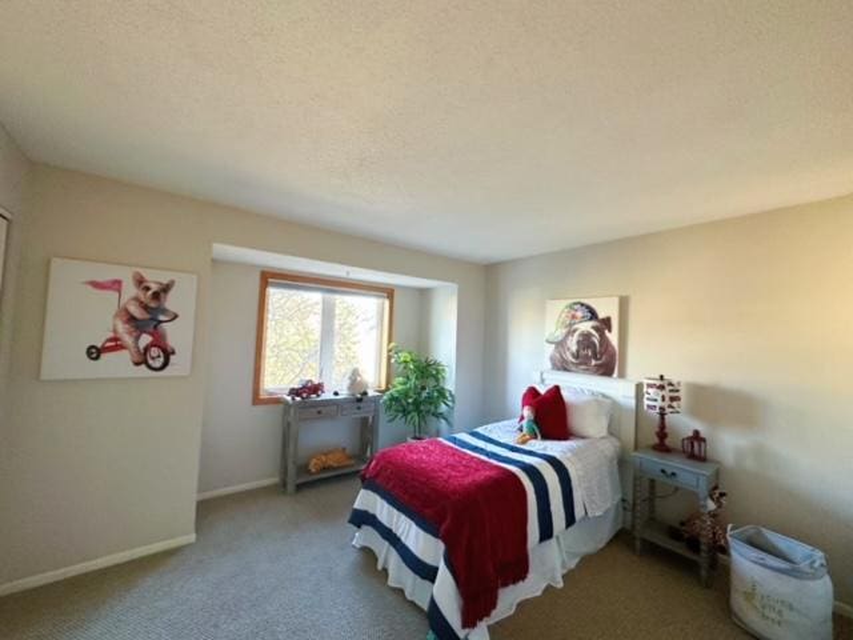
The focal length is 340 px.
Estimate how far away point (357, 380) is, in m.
3.759
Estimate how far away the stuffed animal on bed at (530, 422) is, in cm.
277.9
